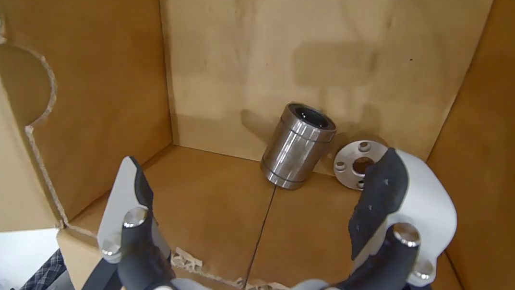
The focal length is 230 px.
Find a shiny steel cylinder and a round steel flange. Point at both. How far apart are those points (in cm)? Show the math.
Shiny steel cylinder: pixel (298, 146), depth ≈ 20.6 cm
Round steel flange: pixel (358, 162), depth ≈ 23.0 cm
Difference in the image plane ≈ 6.8 cm
Depth difference = 23.0 − 20.6 = 2.4 cm
Straight-line distance = √(difference in the image plane² + depth difference²) = √(6.8² + 2.4²) = 7.2 cm
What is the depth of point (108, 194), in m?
0.205
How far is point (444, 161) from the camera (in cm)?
19.3
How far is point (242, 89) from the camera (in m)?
0.241
